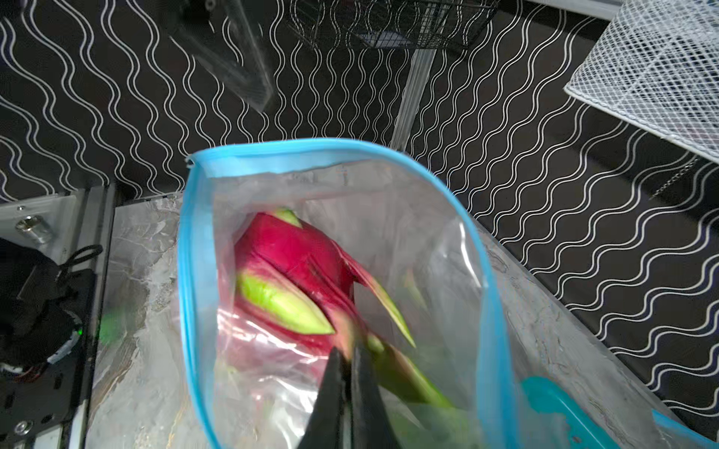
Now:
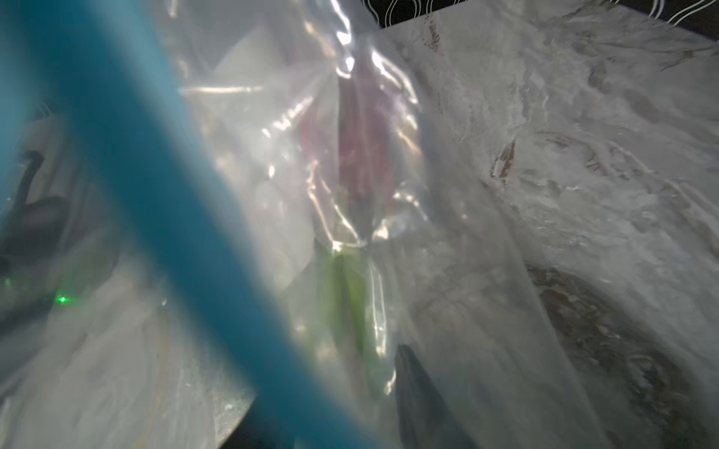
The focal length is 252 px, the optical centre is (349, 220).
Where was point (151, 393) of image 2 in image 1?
[184, 389]
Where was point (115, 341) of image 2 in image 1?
[155, 364]
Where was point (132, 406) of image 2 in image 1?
[172, 396]
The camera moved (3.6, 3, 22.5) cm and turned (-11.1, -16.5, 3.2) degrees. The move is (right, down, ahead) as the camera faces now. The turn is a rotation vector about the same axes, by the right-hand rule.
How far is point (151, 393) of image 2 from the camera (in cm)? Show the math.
Same point in image 1: (184, 389)
Lens distortion: small, but non-square pixels can throw off triangulation
Depth ≈ 16.5 cm
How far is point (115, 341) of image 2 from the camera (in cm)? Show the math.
Same point in image 1: (155, 364)
Lens distortion: small, but non-square pixels can throw off triangulation
Depth ≈ 18.5 cm
